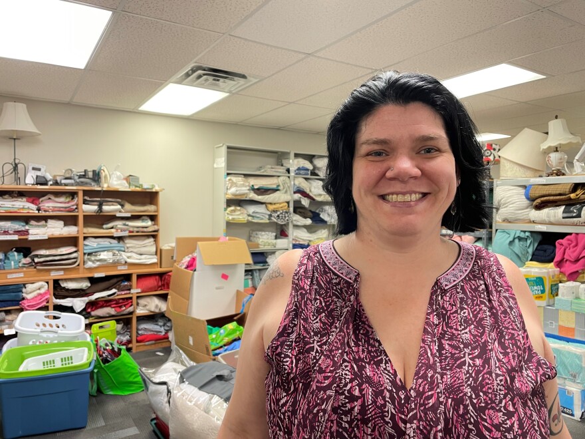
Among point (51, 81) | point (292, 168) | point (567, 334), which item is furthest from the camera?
point (292, 168)

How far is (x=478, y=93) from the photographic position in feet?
11.9

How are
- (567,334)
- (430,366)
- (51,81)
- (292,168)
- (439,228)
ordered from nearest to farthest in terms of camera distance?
(430,366)
(439,228)
(567,334)
(51,81)
(292,168)

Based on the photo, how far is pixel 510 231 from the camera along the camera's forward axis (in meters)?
3.04

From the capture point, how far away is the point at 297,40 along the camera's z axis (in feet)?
8.10

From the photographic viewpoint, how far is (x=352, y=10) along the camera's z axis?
210 cm

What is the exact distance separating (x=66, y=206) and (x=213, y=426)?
2852 millimetres

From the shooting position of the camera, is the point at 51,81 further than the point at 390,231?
Yes

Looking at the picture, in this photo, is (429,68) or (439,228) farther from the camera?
(429,68)

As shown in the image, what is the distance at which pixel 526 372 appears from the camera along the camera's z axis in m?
0.81

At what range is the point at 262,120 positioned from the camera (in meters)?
4.84

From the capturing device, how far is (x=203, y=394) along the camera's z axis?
86.0 inches

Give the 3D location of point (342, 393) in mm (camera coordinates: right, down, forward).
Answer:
(94, 326, 770)

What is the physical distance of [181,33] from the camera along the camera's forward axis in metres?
2.37

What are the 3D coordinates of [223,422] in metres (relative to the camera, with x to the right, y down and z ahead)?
(-0.17, 0.49, 1.00)

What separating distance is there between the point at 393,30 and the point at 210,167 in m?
3.15

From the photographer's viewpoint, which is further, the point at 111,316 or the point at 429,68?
the point at 111,316

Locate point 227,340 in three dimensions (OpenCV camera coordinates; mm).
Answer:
(-544, 1002, 3404)

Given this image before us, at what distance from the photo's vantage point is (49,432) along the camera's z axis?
270 centimetres

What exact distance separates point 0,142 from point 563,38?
459 centimetres

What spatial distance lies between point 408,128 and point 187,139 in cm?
433

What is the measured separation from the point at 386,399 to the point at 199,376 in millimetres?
1829

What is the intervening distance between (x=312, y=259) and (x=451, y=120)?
437 millimetres
